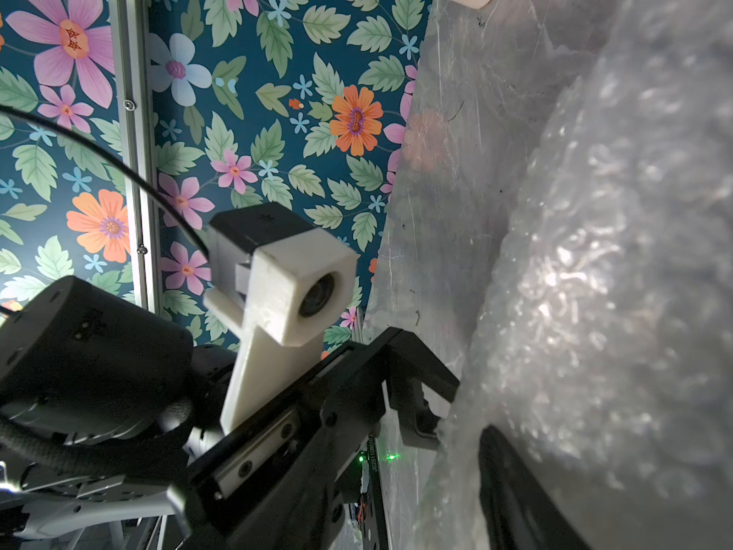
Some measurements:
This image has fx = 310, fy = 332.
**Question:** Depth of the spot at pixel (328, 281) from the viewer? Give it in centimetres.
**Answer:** roughly 11.1 centimetres

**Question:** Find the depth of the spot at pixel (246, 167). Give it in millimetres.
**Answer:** roughly 571 millimetres

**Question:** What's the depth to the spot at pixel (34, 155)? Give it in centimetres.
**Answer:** roughly 53.8 centimetres

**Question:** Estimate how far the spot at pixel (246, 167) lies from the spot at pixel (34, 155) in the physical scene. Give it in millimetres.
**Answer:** roughly 310 millimetres

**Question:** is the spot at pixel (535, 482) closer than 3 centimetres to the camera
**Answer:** no

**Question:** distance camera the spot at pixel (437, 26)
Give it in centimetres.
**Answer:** roughly 36.8 centimetres

